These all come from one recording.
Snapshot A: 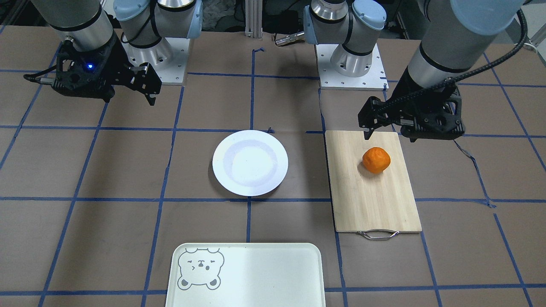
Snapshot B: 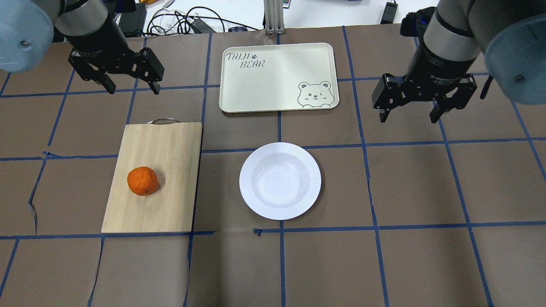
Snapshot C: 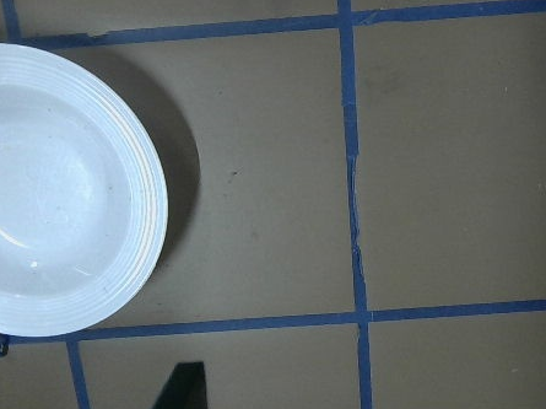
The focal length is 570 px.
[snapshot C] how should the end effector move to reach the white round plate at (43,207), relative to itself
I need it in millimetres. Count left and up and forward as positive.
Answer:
(239, 0, 282)
